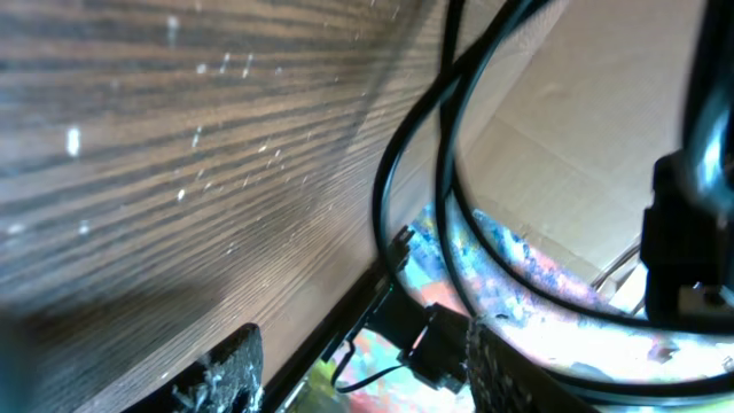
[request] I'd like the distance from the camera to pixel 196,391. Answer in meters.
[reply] 0.061 m.
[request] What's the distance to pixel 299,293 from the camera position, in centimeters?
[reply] Its depth is about 18.6 cm.
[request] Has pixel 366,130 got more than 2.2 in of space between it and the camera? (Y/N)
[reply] Y
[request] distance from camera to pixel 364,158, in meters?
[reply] It's roughly 0.127 m from the lens.
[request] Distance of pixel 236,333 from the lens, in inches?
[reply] Depth: 3.2 in.
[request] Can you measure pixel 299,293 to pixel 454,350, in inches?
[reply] roughly 11.1 in
